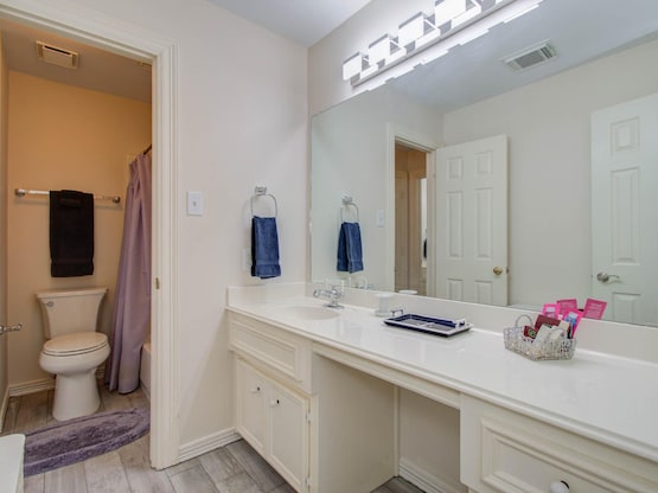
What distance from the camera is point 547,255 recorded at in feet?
4.02

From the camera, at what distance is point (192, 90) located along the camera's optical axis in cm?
176

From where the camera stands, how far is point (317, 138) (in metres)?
2.16

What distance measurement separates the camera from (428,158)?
1.58m

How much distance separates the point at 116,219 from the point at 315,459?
253 cm

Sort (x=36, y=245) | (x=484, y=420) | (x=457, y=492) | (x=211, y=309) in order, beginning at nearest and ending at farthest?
(x=484, y=420)
(x=457, y=492)
(x=211, y=309)
(x=36, y=245)

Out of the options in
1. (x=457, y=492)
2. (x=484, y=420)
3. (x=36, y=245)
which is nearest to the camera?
(x=484, y=420)

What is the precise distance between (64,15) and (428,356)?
6.19 ft

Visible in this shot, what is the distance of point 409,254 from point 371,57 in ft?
3.32

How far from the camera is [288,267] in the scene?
6.98 feet

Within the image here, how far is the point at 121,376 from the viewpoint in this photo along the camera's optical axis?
8.27 ft

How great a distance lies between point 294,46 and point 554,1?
1.44 metres

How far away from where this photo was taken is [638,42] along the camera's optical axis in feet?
3.34

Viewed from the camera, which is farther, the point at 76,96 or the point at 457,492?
the point at 76,96

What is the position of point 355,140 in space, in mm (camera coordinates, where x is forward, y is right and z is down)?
(1987, 148, -601)

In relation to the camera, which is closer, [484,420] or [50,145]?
[484,420]

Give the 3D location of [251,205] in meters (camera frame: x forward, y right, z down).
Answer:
(1.98, -0.43, -0.23)

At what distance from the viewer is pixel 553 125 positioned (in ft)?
3.96

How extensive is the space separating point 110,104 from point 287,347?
2.65 metres

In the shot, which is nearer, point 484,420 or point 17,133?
point 484,420

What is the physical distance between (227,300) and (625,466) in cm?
166

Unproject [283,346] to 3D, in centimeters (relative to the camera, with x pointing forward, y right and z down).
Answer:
(144, -18, 41)

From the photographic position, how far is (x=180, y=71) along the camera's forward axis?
1714 mm
